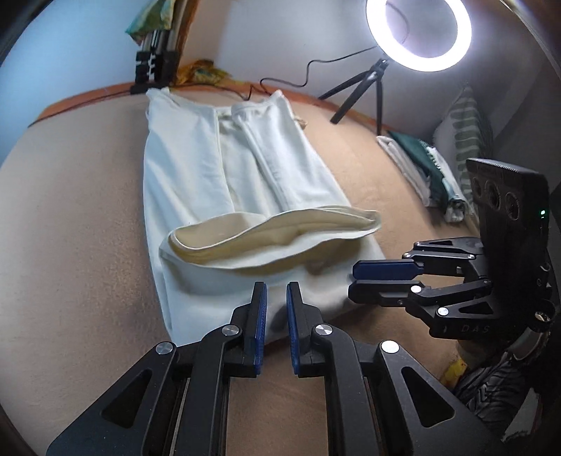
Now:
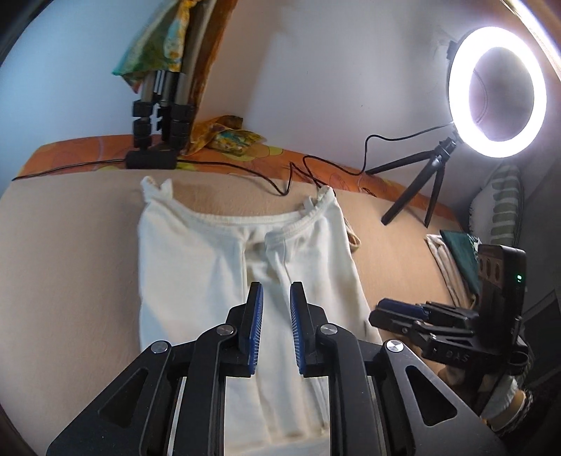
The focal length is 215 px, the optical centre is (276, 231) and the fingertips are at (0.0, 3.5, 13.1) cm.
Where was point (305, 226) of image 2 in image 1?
[258, 105]
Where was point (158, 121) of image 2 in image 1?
[152, 67]
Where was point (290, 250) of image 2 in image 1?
[248, 115]
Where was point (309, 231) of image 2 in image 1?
[261, 108]
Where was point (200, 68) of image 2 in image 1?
[183, 28]
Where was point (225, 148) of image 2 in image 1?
[202, 81]
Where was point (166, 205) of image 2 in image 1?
[165, 95]
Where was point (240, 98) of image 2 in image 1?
[211, 48]
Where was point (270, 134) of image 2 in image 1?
[234, 71]
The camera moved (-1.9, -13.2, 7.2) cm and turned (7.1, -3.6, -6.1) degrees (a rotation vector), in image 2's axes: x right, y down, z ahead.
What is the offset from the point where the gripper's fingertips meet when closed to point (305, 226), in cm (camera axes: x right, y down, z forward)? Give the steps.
In image 1: (258, 105)
Lens distortion: too large to triangulate
Depth ≈ 20.4 cm
Right of the camera = (x − centre x) × depth ÷ focal length = (305 − 276) × 20.4 ÷ 215 = 2.8 cm
Down from the camera = (y − centre y) × depth ÷ focal length = (226 − 231) × 20.4 ÷ 215 = -0.5 cm
From the fingertips = (right, down, depth) − fingertips = (2.8, -0.5, 20.4) − (0.0, 3.5, 13.1) = (2.8, -4.0, 7.3) cm
Would the fingertips close on that exact spot? no
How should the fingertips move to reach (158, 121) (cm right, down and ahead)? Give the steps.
In image 1: (152, 67)
Lens distortion: too large to triangulate
Depth ≈ 22.0 cm
Right of the camera ≈ -15.1 cm
Down from the camera ≈ -14.2 cm
From the fingertips = (right, down, depth) − fingertips = (-15.1, -14.2, 22.0) − (0.0, 3.5, 13.1) = (-15.1, -17.7, 8.9) cm
Would the fingertips close on that exact spot? no
